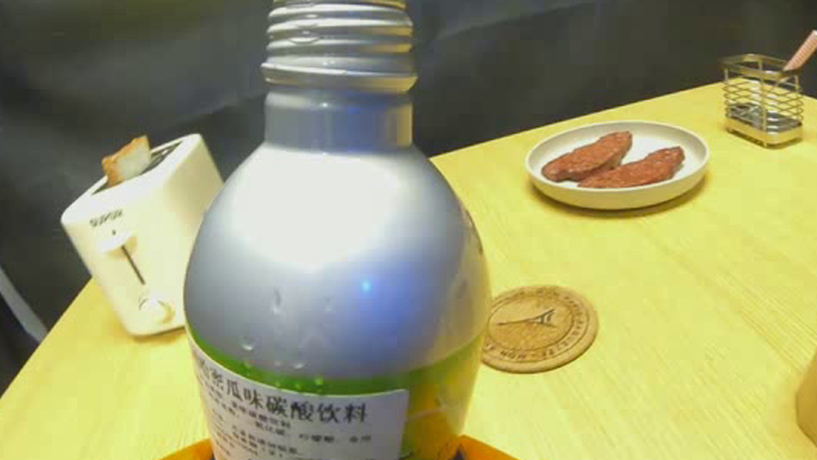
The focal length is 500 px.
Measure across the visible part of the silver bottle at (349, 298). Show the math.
Actual size ≈ 5.5 cm
Endpoints: (187, 271), (484, 321)
Size in the image = √((484 − 187)² + (321 − 271)²) = 301 px
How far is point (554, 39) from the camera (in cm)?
67.1
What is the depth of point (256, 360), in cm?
8.1
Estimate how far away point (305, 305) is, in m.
0.08
